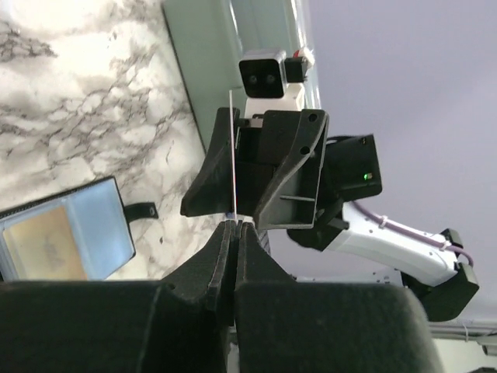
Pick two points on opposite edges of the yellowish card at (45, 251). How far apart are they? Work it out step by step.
Actual size ≈ 5.4 cm
Edge pixels: (14, 262), (74, 242)
Apparent size = √((74 − 14)² + (262 − 242)²) = 63 px
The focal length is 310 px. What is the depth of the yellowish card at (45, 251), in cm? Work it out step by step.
Depth = focal length × actual size / apparent size = 310 × 5.4 / 63 = 26.6 cm
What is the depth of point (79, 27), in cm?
33.0
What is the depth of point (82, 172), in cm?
31.8
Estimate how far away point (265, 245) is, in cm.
91.7
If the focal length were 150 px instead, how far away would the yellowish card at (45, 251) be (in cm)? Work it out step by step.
Depth = focal length × actual size / apparent size = 150 × 5.4 / 63 = 12.9 cm
